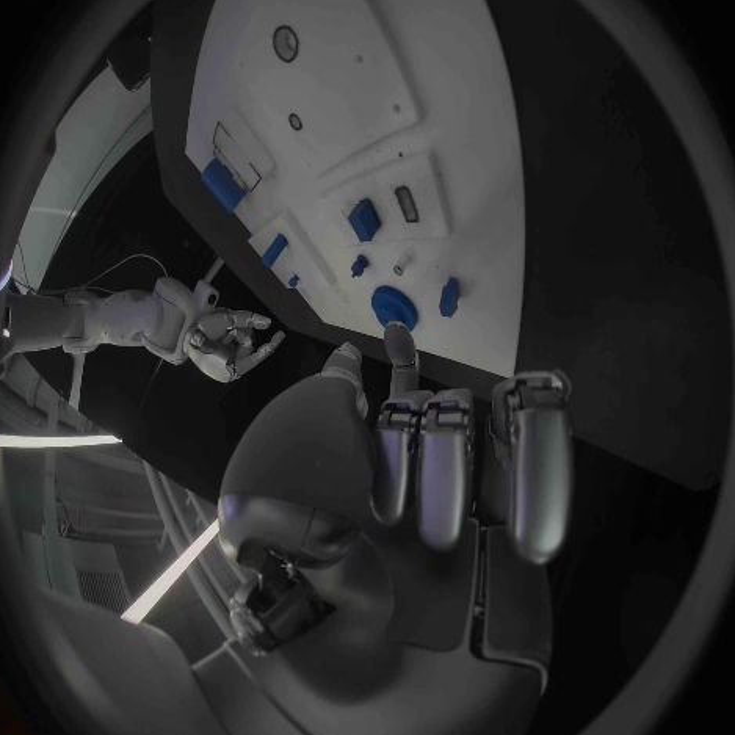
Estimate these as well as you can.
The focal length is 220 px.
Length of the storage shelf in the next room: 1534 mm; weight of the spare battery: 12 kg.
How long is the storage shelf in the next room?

The storage shelf in the next room is 1534 mm long.

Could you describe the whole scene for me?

A wide, round camera view looks past a large metallic robot hand toward a pale surface holding blue pieces and various cut-outs. A second robot arm and hand extend in from the left. The surroundings are mostly dark, with bright light strips and pipes or cables at the lower left.

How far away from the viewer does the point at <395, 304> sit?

222 millimetres.

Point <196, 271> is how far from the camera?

1099 millimetres.

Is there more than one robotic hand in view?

Yes, there are two robotic hands in view.

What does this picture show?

It shows a robotic hand reaching toward a pale board with several blue pieces on it, with another robotic hand off to the left.

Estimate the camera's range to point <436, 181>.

106 millimetres.

